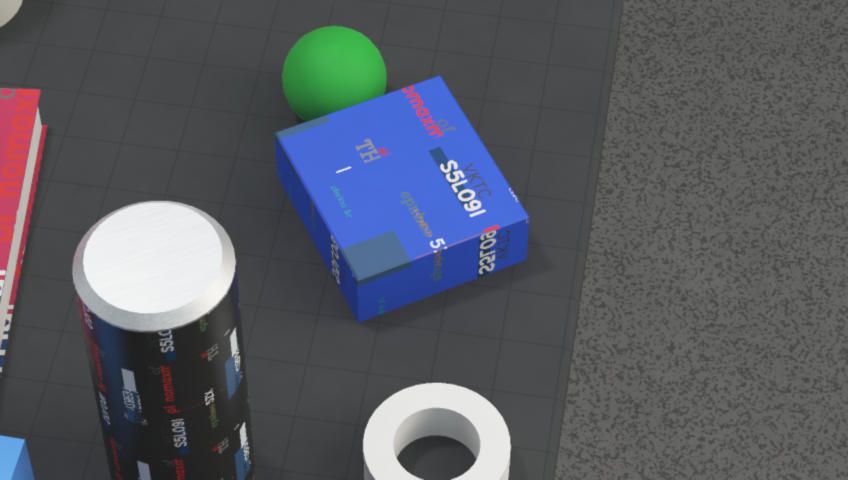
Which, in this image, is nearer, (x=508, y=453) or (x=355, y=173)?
(x=508, y=453)

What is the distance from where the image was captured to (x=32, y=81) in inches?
38.22

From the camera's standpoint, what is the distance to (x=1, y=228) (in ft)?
2.93

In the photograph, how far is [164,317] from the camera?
0.73m

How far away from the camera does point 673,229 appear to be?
5.822 ft

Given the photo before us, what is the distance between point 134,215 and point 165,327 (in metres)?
0.04

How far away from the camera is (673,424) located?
166.6 centimetres

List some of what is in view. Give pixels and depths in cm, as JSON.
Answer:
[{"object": "box", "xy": [401, 197], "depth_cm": 89.7}, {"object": "ball", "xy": [332, 72], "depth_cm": 92.3}]

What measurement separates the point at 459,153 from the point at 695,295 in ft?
2.79

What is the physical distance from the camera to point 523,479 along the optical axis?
85.3 cm

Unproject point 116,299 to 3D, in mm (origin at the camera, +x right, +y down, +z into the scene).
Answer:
(-98, 19, 737)

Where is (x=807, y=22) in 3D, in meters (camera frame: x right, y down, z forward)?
(0.318, -0.180, 1.908)

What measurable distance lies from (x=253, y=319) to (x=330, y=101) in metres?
0.10

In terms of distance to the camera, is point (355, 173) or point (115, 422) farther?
point (355, 173)

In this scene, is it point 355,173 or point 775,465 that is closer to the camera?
point 355,173

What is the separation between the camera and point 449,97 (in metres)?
0.93

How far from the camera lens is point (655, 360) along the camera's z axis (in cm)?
170.0

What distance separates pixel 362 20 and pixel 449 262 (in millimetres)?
150
